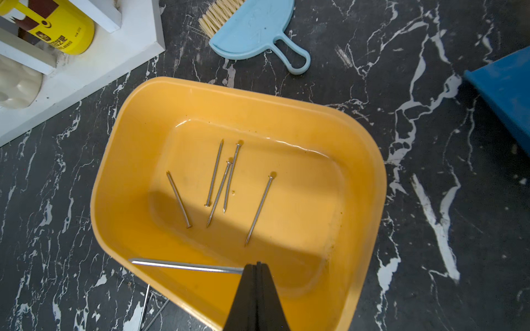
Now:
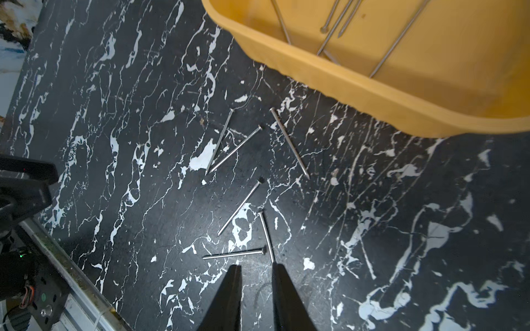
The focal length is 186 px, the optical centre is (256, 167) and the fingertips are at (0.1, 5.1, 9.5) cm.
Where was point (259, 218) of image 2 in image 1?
out of view
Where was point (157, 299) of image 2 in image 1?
out of view
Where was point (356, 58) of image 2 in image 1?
[233, 230]
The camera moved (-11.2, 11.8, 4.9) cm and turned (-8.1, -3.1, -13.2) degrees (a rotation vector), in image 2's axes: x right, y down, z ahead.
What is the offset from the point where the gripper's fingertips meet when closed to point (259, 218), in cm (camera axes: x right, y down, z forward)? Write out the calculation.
Match in image 1: out of view, so can't triangulate
Estimated depth ≈ 18.8 cm
Right of the camera ≈ 0.3 cm
Down from the camera ≈ 4.9 cm
Offset = (right, down, depth) − fingertips = (0.3, 4.9, 18.8) − (0.1, 5.1, 9.5) = (0.2, -0.2, 9.3) cm
Is that point where the fingertips would close? no
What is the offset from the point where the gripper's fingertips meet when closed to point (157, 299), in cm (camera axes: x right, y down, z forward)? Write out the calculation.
Match in image 1: out of view, so can't triangulate
Estimated depth ≈ 22.1 cm
Right of the camera ≈ -11.8 cm
Down from the camera ≈ 14.7 cm
Offset = (right, down, depth) − fingertips = (-11.8, 14.7, 22.1) − (0.1, 5.1, 9.5) = (-11.9, 9.6, 12.6) cm
Is that point where the fingertips would close? no
